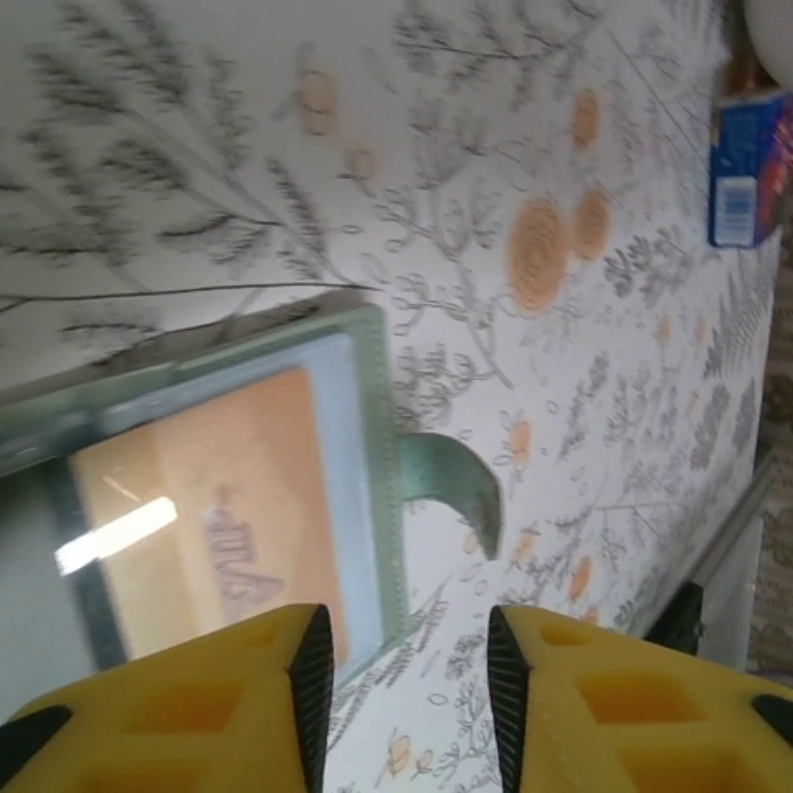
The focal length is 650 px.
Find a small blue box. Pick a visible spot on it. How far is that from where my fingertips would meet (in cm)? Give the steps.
Where the fingertips would meet: at (411, 633), depth: about 9.4 cm
Small blue box: at (740, 166), depth: about 32.5 cm
Ahead = object depth - fingertip depth = 32.5 - 9.4 = 23.1 cm
Right of the fingertips: about 17.2 cm
Down from the fingertips: about -15.2 cm
Total distance = sqrt(ahead^2 + right^2 + down^2) = sqrt(23.1^2 + 17.2^2 + (-15.2)^2) = 32.6 cm
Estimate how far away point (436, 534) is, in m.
0.210
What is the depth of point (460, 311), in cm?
19.8
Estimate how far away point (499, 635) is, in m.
0.086
